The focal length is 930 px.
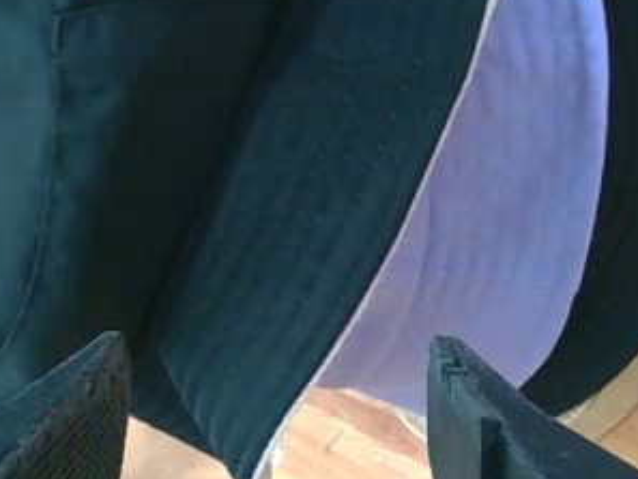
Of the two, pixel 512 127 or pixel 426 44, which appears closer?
pixel 426 44

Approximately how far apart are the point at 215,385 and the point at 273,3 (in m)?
0.093

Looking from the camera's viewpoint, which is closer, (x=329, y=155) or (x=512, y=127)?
(x=329, y=155)

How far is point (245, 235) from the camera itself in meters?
0.222

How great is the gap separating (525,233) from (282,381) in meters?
0.087

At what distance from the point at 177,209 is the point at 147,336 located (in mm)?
36

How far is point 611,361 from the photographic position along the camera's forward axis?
284 millimetres

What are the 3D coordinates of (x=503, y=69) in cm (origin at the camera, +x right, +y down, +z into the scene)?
(4.8, -4.4, 24.1)

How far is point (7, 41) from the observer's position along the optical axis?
0.203 metres

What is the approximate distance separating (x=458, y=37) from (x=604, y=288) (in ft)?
0.335

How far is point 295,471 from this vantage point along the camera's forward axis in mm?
483

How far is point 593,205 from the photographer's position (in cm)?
25.9

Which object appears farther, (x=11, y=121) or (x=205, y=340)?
(x=205, y=340)

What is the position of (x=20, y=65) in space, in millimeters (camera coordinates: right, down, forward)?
(-66, -38, 203)

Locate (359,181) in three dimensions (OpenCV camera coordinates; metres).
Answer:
(0.009, -0.013, 0.212)

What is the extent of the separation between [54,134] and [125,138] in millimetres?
15

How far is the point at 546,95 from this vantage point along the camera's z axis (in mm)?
246

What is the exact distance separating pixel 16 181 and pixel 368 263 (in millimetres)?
82

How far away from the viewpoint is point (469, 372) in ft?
0.407

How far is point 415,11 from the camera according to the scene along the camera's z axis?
0.213 m

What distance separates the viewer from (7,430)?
10.0 centimetres
